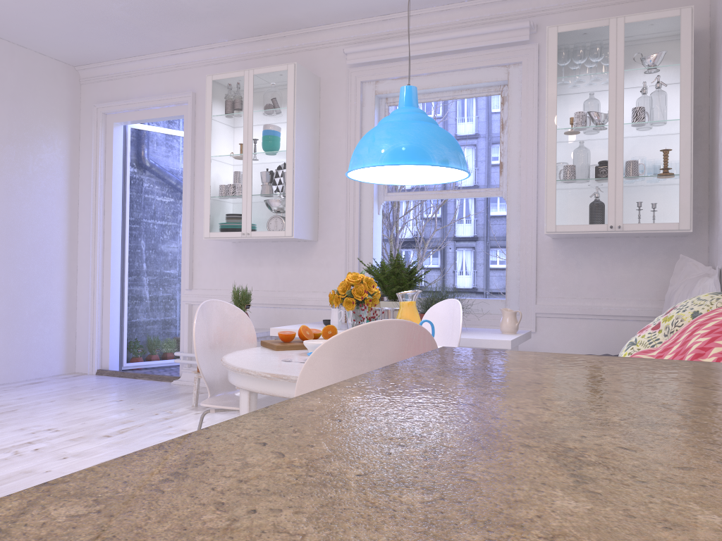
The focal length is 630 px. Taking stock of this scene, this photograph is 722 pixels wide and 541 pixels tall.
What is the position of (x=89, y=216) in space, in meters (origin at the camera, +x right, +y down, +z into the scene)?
(-2.59, -0.51, 5.97)

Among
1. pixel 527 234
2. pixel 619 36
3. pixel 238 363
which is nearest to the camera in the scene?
pixel 238 363

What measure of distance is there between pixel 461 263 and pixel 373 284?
535 centimetres

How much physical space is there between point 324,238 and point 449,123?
131cm

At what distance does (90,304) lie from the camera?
5.89 metres

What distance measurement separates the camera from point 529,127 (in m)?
4.34

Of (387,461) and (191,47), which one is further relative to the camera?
(191,47)

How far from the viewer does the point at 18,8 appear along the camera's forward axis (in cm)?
468

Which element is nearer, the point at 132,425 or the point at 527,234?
the point at 132,425

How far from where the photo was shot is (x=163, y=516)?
0.85 ft

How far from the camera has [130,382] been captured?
5509 mm

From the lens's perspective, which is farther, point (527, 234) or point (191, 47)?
point (191, 47)

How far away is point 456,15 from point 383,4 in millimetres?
535

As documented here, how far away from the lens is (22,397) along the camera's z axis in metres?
4.76

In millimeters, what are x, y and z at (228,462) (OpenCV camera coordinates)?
(-72, 104, 337)

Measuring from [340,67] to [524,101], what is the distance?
148cm

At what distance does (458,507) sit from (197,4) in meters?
4.92

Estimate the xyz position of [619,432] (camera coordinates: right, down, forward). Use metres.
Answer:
(0.17, 0.11, 0.41)

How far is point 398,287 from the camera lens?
403cm

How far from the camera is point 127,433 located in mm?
3719

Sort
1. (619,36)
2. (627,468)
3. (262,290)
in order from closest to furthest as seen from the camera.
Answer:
(627,468) < (619,36) < (262,290)

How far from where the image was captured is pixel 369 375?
0.65 metres

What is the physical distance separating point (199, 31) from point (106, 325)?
2.83 m
